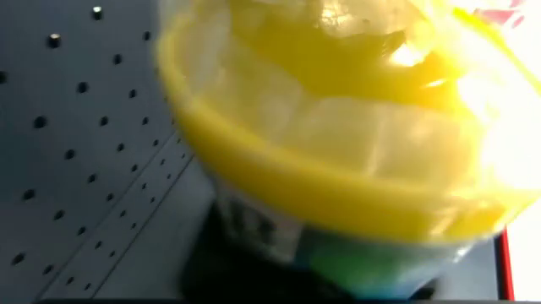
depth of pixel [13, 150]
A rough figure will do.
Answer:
I'd estimate 5 inches.
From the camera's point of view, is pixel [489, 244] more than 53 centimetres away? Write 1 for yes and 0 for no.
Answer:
0
